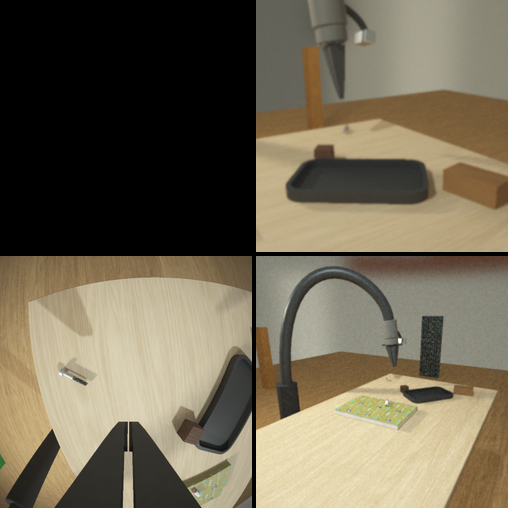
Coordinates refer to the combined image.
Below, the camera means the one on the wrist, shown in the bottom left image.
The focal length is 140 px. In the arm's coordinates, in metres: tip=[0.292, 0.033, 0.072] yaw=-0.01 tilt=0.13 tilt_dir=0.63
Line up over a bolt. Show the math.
Bolt: at (71, 376)
Spot straight below the gripper: (121, 393)
Offset right in the picture ~ -0.064 m
Offset up in the picture ~ 0.026 m
Picture right, in the arm's axes = (cos(yaw), sin(yaw)) = (cos(-0.01), sin(-0.01)) = (1.000, -0.010)
Picture up, in the arm's axes = (-sin(yaw), cos(yaw)) = (0.010, 1.000)
Move = offset right * picture right + offset up * picture up = -0.064 * (1.000, -0.010) + 0.026 * (0.010, 1.000) = (-0.064, 0.027) m
Target = tip + move = (0.292, 0.033) + (-0.064, 0.027) = (0.228, 0.060) m
Distance to move = sqrt((-0.064)**2 + 0.027**2) = 0.069 m
Lined up already (within 0.02 m)? 0.069 >= 0.02, so no
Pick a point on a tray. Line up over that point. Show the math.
Tray: at (230, 405)
Spot straight below the gripper: (121, 393)
Offset right in the picture ~ 0.201 m
Offset up in the picture ~ -0.034 m
Picture right, in the arm's axes = (cos(yaw), sin(yaw)) = (cos(-0.01), sin(-0.01)) = (1.000, -0.010)
Picture up, in the arm's axes = (-sin(yaw), cos(yaw)) = (0.010, 1.000)
Move = offset right * picture right + offset up * picture up = 0.201 * (1.000, -0.010) + (-0.034) * (0.010, 1.000) = (0.201, -0.036) m
Target = tip + move = (0.292, 0.033) + (0.201, -0.036) = (0.493, -0.003) m
Distance to move = sqrt(0.201**2 + (-0.036)**2) = 0.204 m
Lined up already (within 0.02 m)? 0.204 >= 0.02, so no
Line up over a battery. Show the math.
Battery: at (196, 492)
Spot straight below the gripper: (121, 393)
Offset right in the picture ~ 0.161 m
Offset up in the picture ~ -0.240 m
Picture right, in the arm's axes = (cos(yaw), sin(yaw)) = (cos(-0.01), sin(-0.01)) = (1.000, -0.010)
Picture up, in the arm's axes = (-sin(yaw), cos(yaw)) = (0.010, 1.000)
Move = offset right * picture right + offset up * picture up = 0.161 * (1.000, -0.010) + (-0.240) * (0.010, 1.000) = (0.159, -0.242) m
Target = tip + move = (0.292, 0.033) + (0.159, -0.242) = (0.451, -0.209) m
Distance to move = sqrt(0.159**2 + (-0.242)**2) = 0.290 m
Lined up already (within 0.02 m)? 0.290 >= 0.02, so no
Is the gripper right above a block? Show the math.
Block: at (190, 432)
Spot straight below the gripper: (121, 393)
Offset right in the picture ~ 0.098 m
Offset up in the picture ~ -0.055 m
Picture right, in the arm's axes = (cos(yaw), sin(yaw)) = (cos(-0.01), sin(-0.01)) = (1.000, -0.010)
Picture up, in the arm's axes = (-sin(yaw), cos(yaw)) = (0.010, 1.000)
Move = offset right * picture right + offset up * picture up = 0.098 * (1.000, -0.010) + (-0.055) * (0.010, 1.000) = (0.097, -0.056) m
Target = tip + move = (0.292, 0.033) + (0.097, -0.056) = (0.389, -0.023) m
Distance to move = sqrt(0.097**2 + (-0.056)**2) = 0.112 m
Lined up (within 0.02 m)? 0.112 >= 0.02, so no
